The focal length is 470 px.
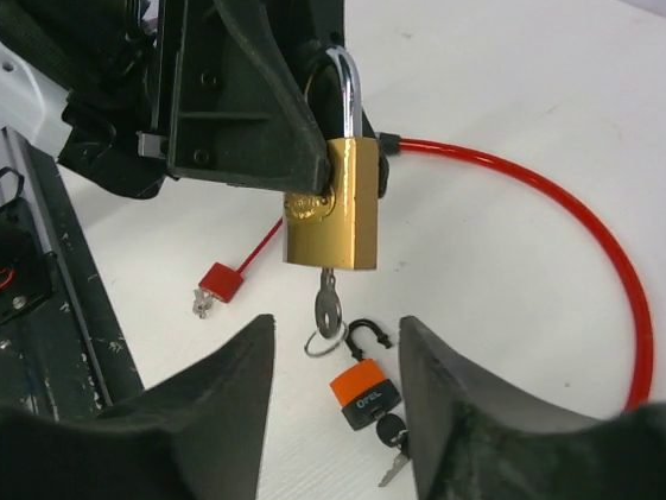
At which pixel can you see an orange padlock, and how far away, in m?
(361, 392), 0.357 m

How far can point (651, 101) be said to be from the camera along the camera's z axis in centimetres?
47.6

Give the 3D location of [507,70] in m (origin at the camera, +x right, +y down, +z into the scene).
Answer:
(0.206, -0.212, 0.552)

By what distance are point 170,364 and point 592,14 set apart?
0.630 metres

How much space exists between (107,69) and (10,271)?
420mm

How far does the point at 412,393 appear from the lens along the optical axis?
123 mm

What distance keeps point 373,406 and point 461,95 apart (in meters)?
0.378

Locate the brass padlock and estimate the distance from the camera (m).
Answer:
(335, 206), 0.137 m

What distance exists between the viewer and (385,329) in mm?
406

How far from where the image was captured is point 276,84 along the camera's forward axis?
0.149 m

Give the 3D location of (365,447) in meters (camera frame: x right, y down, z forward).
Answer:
(0.025, 0.154, 0.355)

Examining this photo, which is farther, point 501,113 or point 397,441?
point 501,113

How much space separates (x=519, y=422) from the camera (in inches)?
2.51

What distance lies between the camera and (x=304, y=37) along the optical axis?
0.184 meters

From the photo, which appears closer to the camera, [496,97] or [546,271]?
[546,271]

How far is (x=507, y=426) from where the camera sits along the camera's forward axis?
6.1cm

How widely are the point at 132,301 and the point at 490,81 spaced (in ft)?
1.559

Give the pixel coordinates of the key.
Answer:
(329, 303)

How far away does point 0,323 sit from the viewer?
0.511 meters

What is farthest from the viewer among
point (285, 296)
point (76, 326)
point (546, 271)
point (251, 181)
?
point (76, 326)
